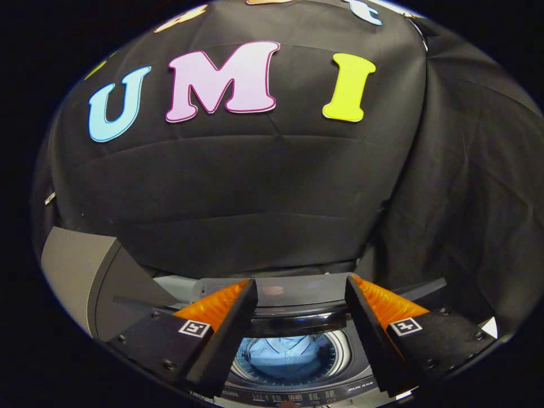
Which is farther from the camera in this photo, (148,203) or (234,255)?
(234,255)

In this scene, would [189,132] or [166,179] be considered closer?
[189,132]

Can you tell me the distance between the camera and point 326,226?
28.82 inches

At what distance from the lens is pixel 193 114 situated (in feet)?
1.374

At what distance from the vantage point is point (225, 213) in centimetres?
63.1

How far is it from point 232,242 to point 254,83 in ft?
2.070

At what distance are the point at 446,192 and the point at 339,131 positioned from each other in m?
0.486

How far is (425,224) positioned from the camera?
0.563 m

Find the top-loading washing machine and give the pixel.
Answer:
[298,391]

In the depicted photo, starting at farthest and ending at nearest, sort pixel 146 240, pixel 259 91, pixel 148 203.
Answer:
pixel 146 240, pixel 148 203, pixel 259 91

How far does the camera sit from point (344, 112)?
453mm

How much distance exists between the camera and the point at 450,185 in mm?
439

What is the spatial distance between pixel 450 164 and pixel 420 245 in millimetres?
416

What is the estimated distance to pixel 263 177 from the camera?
56.7cm

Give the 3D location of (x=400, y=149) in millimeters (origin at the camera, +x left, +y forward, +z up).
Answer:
(-463, 538, 243)

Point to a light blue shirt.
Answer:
(288,355)

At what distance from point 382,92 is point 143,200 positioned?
889mm

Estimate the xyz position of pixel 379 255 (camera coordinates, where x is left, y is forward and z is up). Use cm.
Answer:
(-55.7, 82.0, -30.9)

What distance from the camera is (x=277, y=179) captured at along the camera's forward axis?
22.80 inches

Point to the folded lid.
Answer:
(298, 291)
